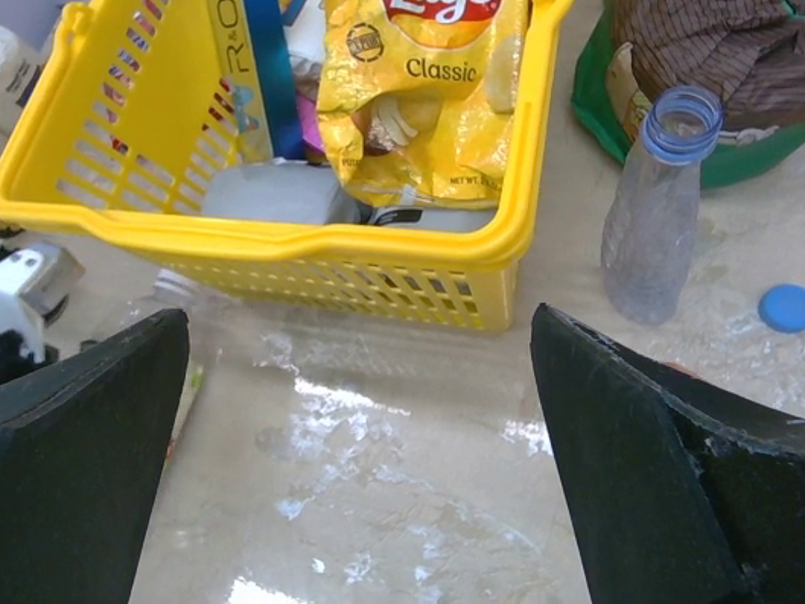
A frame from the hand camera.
Is the small round blue cap at [787, 308] right or left of the gripper's fingertips from this viewpoint? Right
In the photo, is the yellow slotted basket at [92, 216] right or left of the small round blue cap at [787, 308]? Left
To get to the small round blue cap at [787, 308], what vertical direction in the photo does the yellow slotted basket at [92, 216] need to move in? Down
Will the fingertips go beyond the small round blue cap at [787, 308] if the gripper is pushed forward 360mm? Yes or no? Yes
